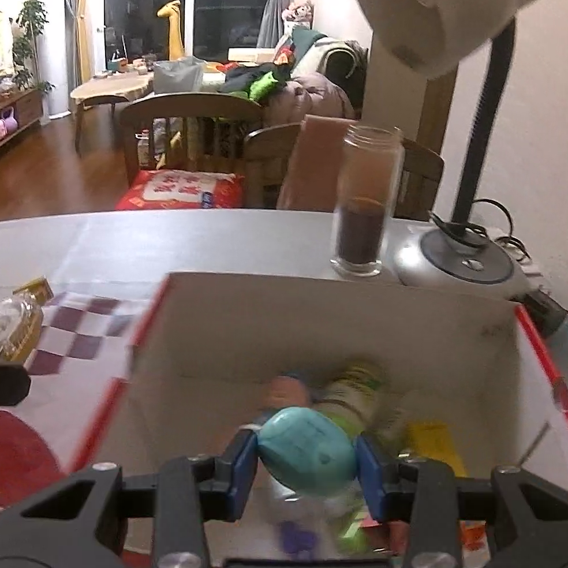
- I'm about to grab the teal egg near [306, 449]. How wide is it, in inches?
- 1.3in.
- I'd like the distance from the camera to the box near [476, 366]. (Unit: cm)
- 35.3cm.
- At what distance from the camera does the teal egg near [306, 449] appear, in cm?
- 13.7cm.
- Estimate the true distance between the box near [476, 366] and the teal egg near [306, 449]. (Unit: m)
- 0.261m.
